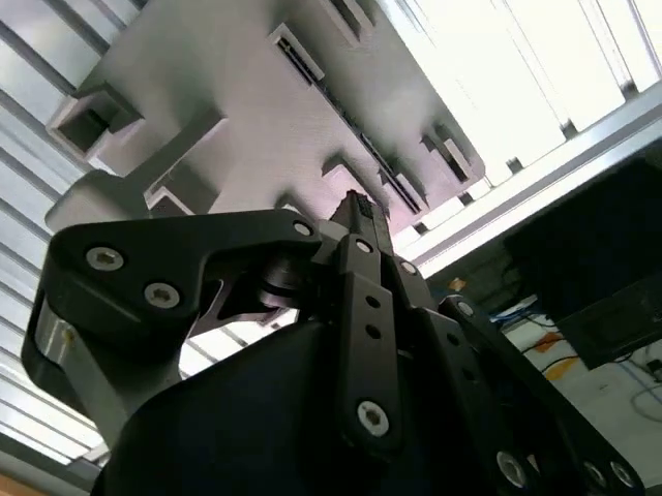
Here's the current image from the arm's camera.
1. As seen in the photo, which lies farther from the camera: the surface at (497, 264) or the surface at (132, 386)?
The surface at (497, 264) is the farther one.
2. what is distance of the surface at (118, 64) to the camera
25.5 centimetres or so.
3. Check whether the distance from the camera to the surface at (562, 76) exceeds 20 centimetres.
Yep.
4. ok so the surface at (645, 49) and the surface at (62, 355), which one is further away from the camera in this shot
The surface at (645, 49), by depth.
